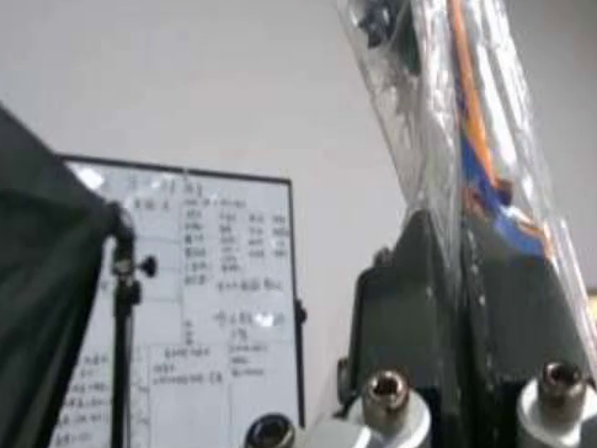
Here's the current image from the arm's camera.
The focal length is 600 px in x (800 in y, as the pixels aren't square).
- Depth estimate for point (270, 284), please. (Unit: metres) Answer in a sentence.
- Point (270, 284) lies at roughly 2.6 m from the camera.
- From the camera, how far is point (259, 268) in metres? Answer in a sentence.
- From where the picture was taken, point (259, 268) is about 2.6 m away.
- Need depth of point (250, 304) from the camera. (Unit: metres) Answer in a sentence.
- The distance between the lens and point (250, 304) is 2.6 m.
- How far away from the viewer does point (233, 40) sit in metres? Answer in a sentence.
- Along the camera's viewing axis, point (233, 40) is 2.7 m out.
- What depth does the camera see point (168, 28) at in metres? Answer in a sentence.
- Seen from the camera, point (168, 28) lies at a depth of 2.5 m.
